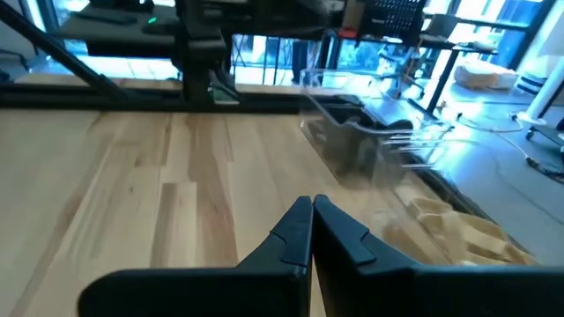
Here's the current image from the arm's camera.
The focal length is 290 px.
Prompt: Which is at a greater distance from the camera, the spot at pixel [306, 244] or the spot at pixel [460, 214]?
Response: The spot at pixel [460, 214]

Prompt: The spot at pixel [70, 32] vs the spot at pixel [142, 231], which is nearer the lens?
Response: The spot at pixel [142, 231]

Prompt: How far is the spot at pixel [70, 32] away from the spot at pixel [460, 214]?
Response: 93.4 cm

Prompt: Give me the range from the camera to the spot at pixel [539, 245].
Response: 164.5 cm

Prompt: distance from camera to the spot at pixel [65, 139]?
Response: 43.6 cm

